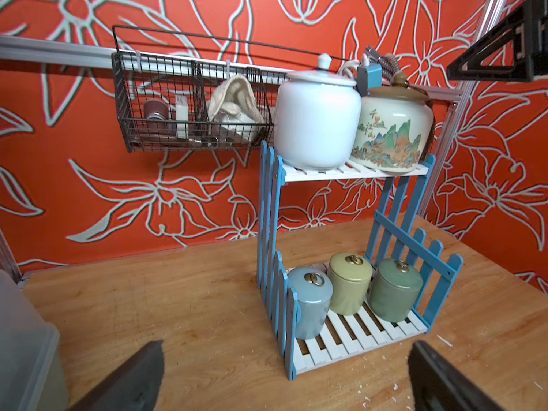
Q1. Teleop here, how wide is the olive lid at <351, 266> so I can set the jaws? Measure in cm. Just the number.
A1. 4.8

Q2. Pick the larger object: the sage green canister at <397, 284> or the olive lid at <351, 266>.
A2. sage green canister

Q3. please estimate depth for the olive lid at <351, 266>
Measure in cm. Just the number.
A3. 45.1

Q4. Checking: how far is the sage green canister at <397, 284> from my camera right now? Measure in cm. Just the number.
A4. 43.7

